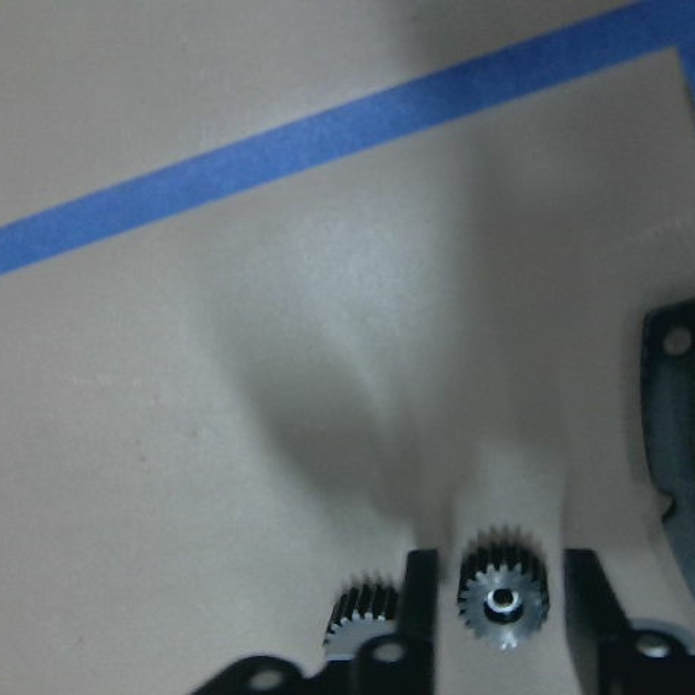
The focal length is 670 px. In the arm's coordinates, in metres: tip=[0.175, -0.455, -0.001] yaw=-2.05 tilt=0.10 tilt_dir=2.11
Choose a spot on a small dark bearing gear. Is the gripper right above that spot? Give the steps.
Small dark bearing gear: pixel (504, 594)
Where the gripper would land: (500, 590)
Gap right in the picture ≈ 0.001 m
Gap up in the picture ≈ 0.000 m
Picture right, in the arm's axes = (cos(yaw), sin(yaw)) = (cos(-2.05), sin(-2.05)) = (-0.461, -0.887)
Picture up, in the arm's axes = (-sin(yaw), cos(yaw)) = (0.887, -0.461)
Move = gap right * picture right + gap up * picture up = 0.001 * (-0.461, -0.887) + 0.000 * (0.887, -0.461) = (0.000, -0.001) m
Target = tip + move = (0.175, -0.455) + (0.000, -0.001) = (0.175, -0.456) m
Distance to move = sqrt(0.000^2 + (-0.001)^2) = 0.001 m
Lined up (within 0.02 m)? 0.001 < 0.02, so yes
